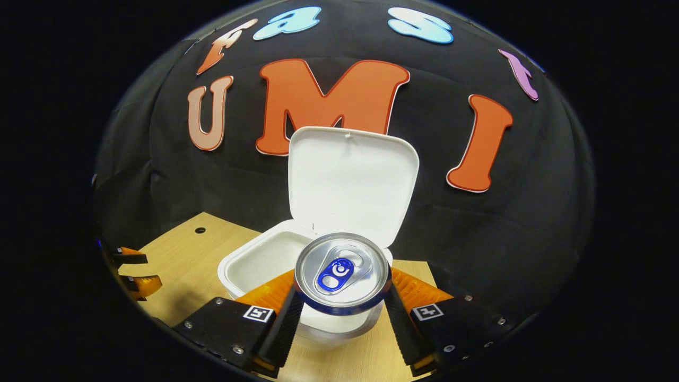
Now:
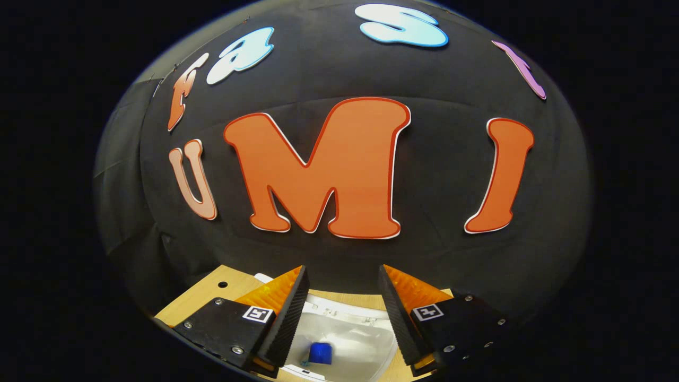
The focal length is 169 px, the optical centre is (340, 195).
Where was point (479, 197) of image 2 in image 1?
[460, 151]
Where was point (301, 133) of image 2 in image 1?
[326, 75]
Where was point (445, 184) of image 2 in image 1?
[431, 131]
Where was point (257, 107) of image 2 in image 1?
[295, 56]
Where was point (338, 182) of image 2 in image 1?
[347, 111]
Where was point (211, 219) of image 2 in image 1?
[211, 150]
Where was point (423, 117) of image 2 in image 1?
[419, 81]
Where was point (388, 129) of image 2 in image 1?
[391, 82]
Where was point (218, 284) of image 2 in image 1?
[196, 230]
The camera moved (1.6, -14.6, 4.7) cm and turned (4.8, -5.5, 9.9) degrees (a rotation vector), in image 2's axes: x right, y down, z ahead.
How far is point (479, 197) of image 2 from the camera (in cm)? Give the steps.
Same point in image 1: (460, 151)
Lens distortion: too large to triangulate
Depth ≈ 25.0 cm
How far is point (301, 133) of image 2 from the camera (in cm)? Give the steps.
Same point in image 1: (326, 75)
Lens distortion: too large to triangulate
Depth ≈ 25.9 cm
